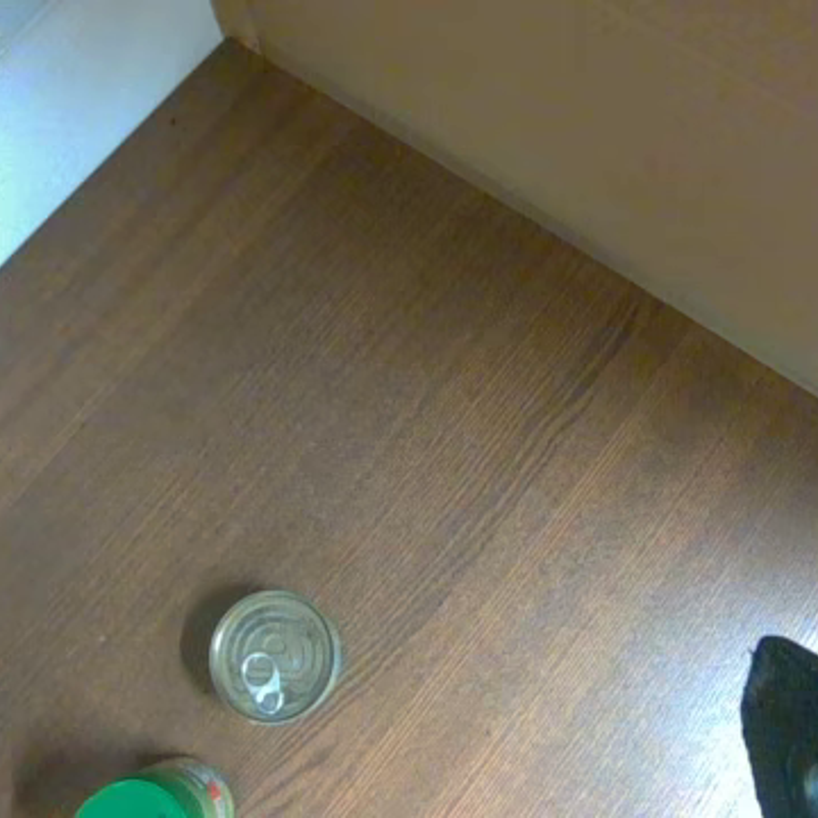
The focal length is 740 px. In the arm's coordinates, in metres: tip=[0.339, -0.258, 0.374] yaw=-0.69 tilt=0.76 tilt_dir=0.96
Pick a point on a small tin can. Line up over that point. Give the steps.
Small tin can: pixel (276, 650)
Going straight down, the gripper lands at: (418, 662)
Error right in the picture: about -0.083 m
Error up in the picture: about 0.007 m
Picture right, in the arm's axes = (cos(yaw), sin(yaw)) = (cos(-0.69), sin(-0.69)) = (0.771, -0.637)
Picture up, in the arm's axes = (-sin(yaw), cos(yaw)) = (0.637, 0.771)
Move = error right * picture right + error up * picture up = -0.083 * (0.771, -0.637) + 0.007 * (0.637, 0.771) = (-0.060, 0.058) m
Goal = tip + move = (0.339, -0.258) + (-0.060, 0.058) = (0.279, -0.200) m
Distance to move = sqrt((-0.060)^2 + 0.058^2) = 0.083 m
Lined up to begin with (within 0.02 m)? 0.083 >= 0.02, so no
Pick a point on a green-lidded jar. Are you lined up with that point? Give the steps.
Green-lidded jar: pixel (176, 775)
Going straight down, the gripper lands at: (418, 662)
Error right in the picture: about -0.131 m
Error up in the picture: about -0.059 m
Picture right, in the arm's axes = (cos(yaw), sin(yaw)) = (cos(-0.69), sin(-0.69)) = (0.771, -0.637)
Picture up, in the arm's axes = (-sin(yaw), cos(yaw)) = (0.637, 0.771)
Move = error right * picture right + error up * picture up = -0.131 * (0.771, -0.637) + (-0.059) * (0.637, 0.771) = (-0.139, 0.038) m
Goal = tip + move = (0.339, -0.258) + (-0.139, 0.038) = (0.200, -0.220) m
Distance to move = sqrt((-0.139)^2 + 0.038^2) = 0.144 m
Lined up (within 0.02 m)? 0.144 >= 0.02, so no
